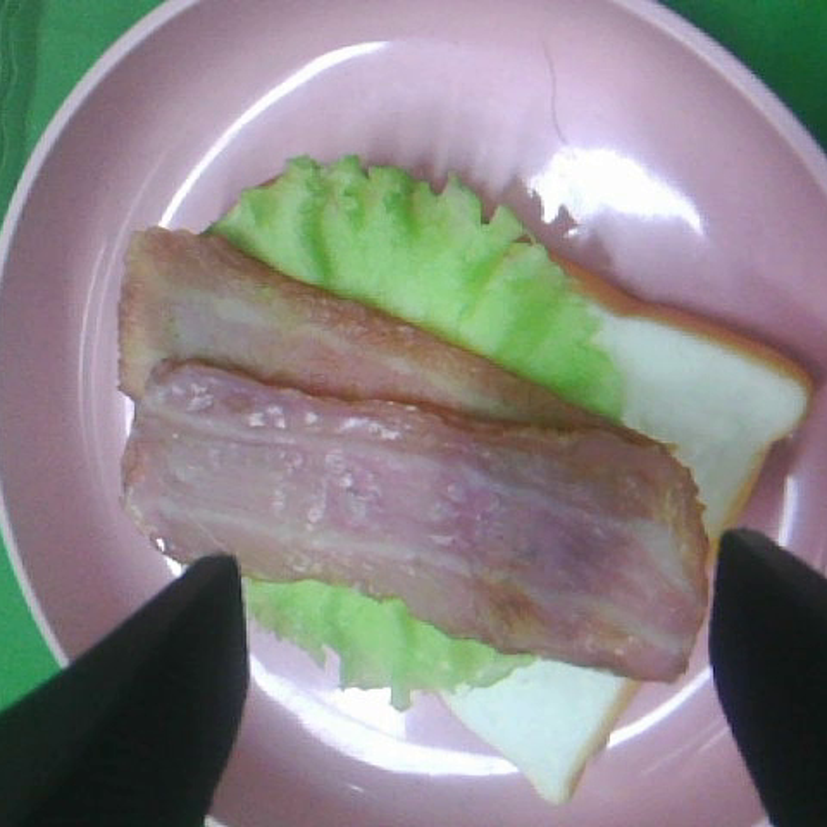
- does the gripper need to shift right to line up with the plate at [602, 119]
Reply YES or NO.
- YES
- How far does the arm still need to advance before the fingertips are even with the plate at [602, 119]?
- 9.1 centimeters
